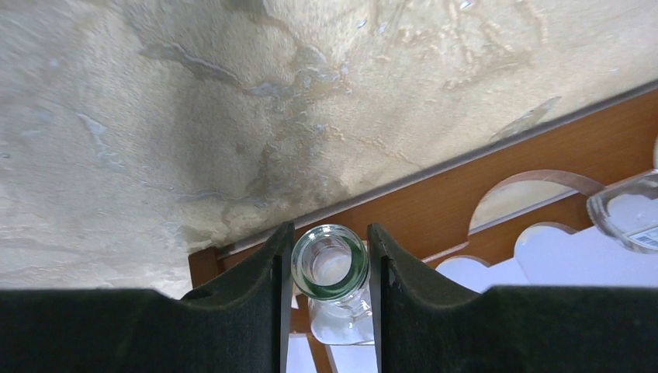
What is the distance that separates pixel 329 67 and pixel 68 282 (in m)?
0.154

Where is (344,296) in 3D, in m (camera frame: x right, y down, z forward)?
(0.004, 0.040, 0.131)

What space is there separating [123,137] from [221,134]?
0.083 feet

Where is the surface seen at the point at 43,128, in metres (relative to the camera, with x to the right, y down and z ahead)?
(-0.069, -0.015, 0.078)

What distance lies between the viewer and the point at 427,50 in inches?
3.88

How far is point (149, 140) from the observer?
93mm

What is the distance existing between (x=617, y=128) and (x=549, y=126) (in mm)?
29

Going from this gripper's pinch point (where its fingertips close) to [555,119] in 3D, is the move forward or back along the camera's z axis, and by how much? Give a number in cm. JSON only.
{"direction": "forward", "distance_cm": 2.5}

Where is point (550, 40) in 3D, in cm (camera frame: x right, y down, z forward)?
(7.3, -5.2, 11.3)

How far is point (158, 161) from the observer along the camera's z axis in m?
0.102

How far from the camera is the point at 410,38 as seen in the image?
9.2 centimetres

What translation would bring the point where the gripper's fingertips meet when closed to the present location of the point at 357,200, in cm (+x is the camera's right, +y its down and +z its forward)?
(1.3, -1.1, 2.6)

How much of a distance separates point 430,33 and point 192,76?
64 mm

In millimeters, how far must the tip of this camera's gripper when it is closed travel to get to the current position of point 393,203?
38

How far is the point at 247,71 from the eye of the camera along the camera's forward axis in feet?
0.276

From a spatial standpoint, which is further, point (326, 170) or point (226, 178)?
point (326, 170)

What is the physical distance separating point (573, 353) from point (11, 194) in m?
0.130

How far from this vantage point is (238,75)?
0.276 ft

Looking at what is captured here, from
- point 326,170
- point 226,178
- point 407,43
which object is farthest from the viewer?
point 326,170

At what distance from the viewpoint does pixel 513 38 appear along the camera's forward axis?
10.6 cm

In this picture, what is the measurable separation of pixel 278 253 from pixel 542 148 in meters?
0.141

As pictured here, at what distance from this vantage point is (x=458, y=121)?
14.3cm

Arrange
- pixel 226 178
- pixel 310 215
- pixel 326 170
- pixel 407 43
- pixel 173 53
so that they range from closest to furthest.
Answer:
pixel 173 53
pixel 407 43
pixel 226 178
pixel 326 170
pixel 310 215

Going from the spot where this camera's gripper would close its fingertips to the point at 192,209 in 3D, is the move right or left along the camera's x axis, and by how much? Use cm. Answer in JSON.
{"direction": "left", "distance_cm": 5.5}

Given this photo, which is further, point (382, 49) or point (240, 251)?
point (240, 251)

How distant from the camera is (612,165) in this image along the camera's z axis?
0.516 feet

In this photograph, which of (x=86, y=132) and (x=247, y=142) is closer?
(x=86, y=132)
